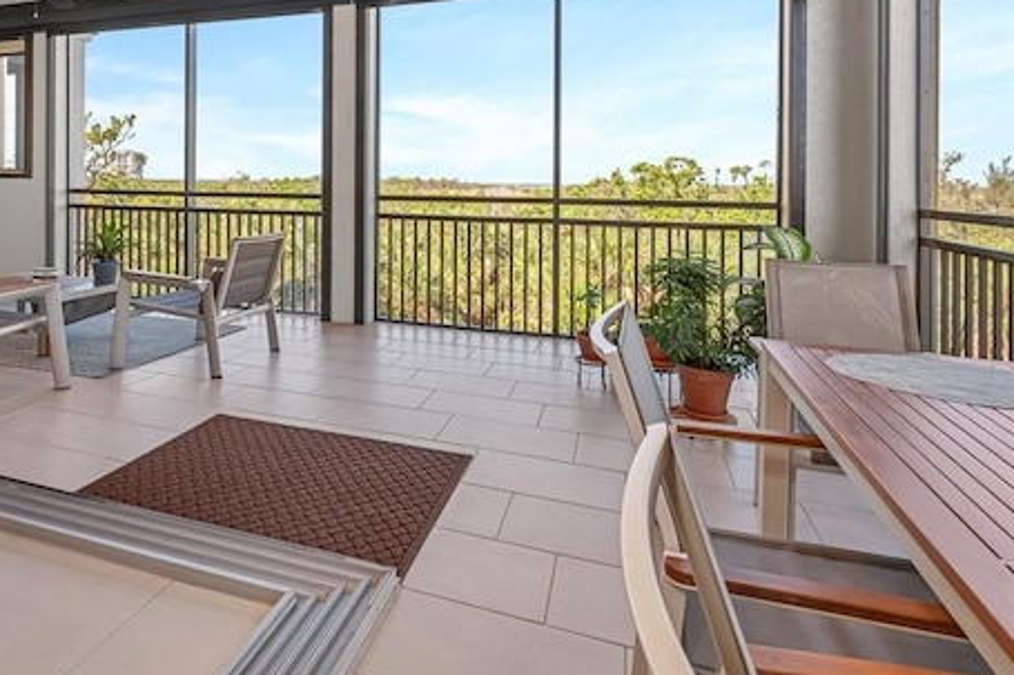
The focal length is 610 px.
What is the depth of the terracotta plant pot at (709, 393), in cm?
283.4
